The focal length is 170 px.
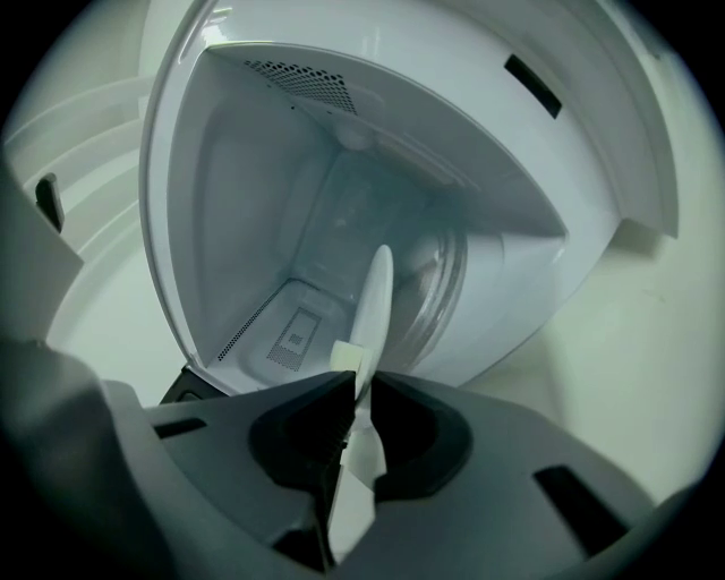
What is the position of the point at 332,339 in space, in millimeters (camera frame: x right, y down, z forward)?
(-56, 102, 316)

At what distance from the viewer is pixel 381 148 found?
0.117 m

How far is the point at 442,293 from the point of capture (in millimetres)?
114

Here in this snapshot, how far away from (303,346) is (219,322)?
15.1cm

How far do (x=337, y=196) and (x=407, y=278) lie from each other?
21.8 centimetres

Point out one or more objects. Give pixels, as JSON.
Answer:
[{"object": "plate", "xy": [372, 300]}, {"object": "glass turntable", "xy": [436, 296]}]

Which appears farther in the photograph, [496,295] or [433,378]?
[433,378]

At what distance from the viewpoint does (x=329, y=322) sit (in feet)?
1.160

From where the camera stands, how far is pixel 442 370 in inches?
3.52

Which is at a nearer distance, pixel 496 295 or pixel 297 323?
pixel 496 295

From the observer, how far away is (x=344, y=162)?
256mm

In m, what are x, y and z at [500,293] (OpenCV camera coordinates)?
(0.069, 0.004, 0.072)

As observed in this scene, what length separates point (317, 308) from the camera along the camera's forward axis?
14.42 inches

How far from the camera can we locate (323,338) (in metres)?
0.315

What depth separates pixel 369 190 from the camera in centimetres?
27.6

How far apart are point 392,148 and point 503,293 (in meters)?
0.118

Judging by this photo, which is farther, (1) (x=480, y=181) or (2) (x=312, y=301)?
(2) (x=312, y=301)

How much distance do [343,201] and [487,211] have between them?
0.258m
